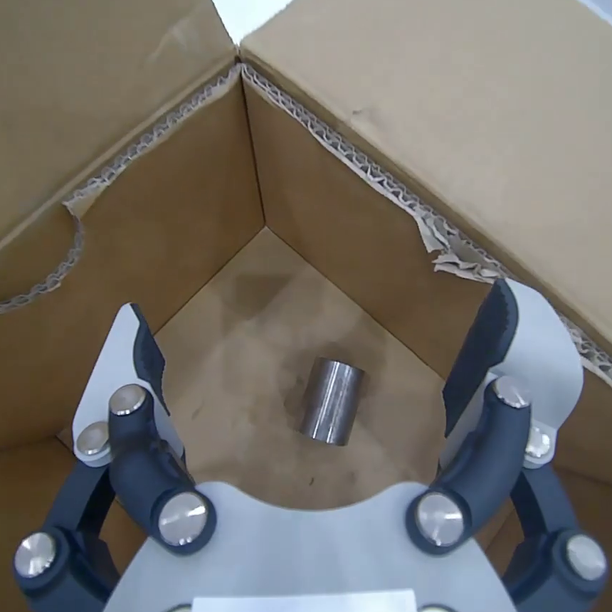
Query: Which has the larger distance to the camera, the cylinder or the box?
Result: The cylinder
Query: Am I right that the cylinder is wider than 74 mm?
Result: No
